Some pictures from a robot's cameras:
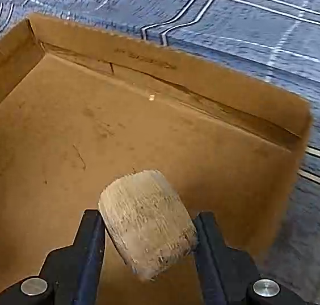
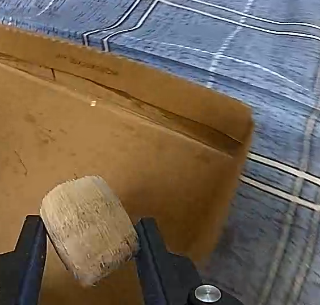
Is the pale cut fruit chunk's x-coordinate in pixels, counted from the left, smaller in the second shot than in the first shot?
yes
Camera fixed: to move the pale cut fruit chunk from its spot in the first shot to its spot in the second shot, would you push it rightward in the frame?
no
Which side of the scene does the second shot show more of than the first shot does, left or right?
right
